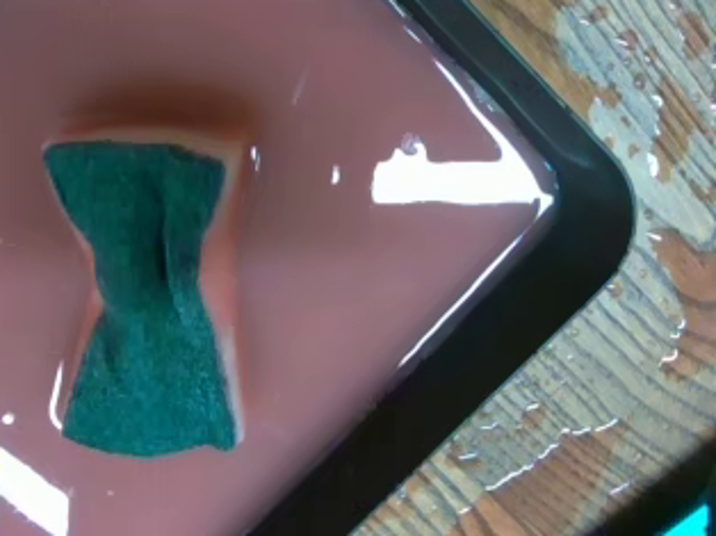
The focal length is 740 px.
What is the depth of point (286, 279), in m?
0.229
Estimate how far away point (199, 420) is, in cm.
20.9
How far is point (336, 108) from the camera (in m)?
0.217
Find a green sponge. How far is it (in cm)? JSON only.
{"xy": [151, 409], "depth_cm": 20.5}
